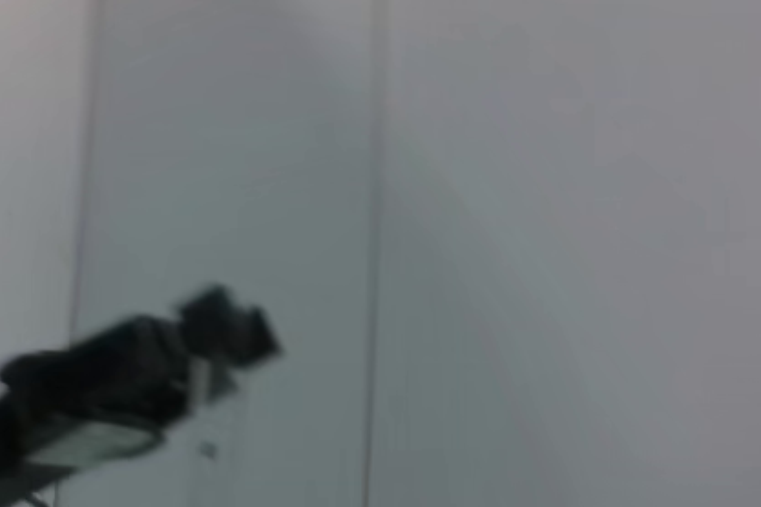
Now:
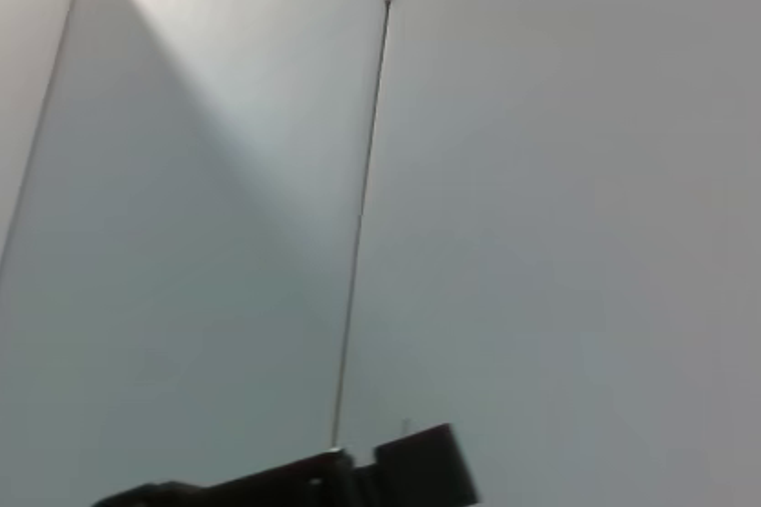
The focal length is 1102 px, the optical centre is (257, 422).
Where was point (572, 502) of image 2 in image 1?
[571, 307]
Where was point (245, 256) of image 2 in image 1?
[290, 88]
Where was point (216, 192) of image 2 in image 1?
[261, 23]
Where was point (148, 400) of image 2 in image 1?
[221, 239]
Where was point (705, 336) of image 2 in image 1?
[689, 132]
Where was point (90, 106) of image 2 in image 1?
out of view
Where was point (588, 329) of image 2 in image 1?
[587, 135]
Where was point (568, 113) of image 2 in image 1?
out of view
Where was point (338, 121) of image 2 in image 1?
out of view
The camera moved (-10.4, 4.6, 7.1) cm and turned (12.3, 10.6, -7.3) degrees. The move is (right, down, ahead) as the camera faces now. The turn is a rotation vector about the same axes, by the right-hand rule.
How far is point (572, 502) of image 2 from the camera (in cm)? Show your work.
Match in image 1: (571, 307)
Lens distortion: small
Corrected for the turn = (571, 307) rotated by (-12.3, -10.6, 7.3) degrees = (357, 571)
Shift in x = 357 - 572 = -215 px
Pixels from centre = 357 - 257 = 100 px
Depth = (focal length · move right - pixels from centre · move ahead) / shift = (1102 · (-10.4) - 100 · 7.1) / (-215) = (-11460.8 - 710) / (-215) = -12170.8 / (-215) = 56.6 cm
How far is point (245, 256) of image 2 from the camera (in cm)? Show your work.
Match in image 1: (290, 88)
Lens distortion: small
Corrected for the turn = (290, 88) rotated by (-12.3, -10.6, 7.3) degrees = (114, 326)
Shift in x = 114 - 245 = -131 px
Pixels from centre = 114 - 257 = -143 px
Depth = (focal length · move right - pixels from centre · move ahead) / shift = (1102 · (-10.4) - (-143) · 7.1) / (-131) = (-11460.8 - (-1015.3)) / (-131) = -10445.5 / (-131) = 79.7 cm
